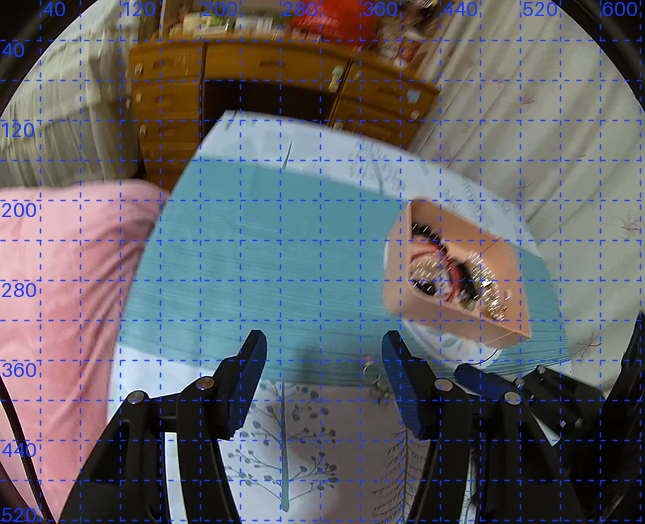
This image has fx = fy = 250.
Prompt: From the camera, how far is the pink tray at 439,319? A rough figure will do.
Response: 8 inches.

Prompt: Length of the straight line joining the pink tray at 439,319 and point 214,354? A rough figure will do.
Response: 8 inches.

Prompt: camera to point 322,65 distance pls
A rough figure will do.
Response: 24 inches.

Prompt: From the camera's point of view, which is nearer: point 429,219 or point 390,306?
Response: Point 390,306.

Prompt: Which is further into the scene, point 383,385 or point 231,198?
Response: Point 231,198.

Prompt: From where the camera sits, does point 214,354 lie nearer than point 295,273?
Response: Yes.

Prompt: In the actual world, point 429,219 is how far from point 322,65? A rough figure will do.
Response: 28 inches.

